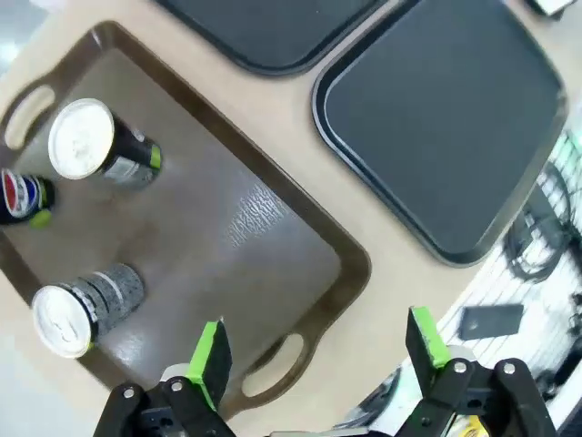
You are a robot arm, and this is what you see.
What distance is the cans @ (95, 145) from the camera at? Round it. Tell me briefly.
17 cm from the camera.
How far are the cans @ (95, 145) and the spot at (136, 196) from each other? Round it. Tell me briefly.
That's roughly 12 cm.
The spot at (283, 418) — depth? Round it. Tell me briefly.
It's 33 cm away.
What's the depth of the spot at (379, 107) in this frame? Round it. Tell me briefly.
Roughly 31 cm from the viewpoint.
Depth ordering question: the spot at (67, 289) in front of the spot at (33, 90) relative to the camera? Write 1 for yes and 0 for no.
1
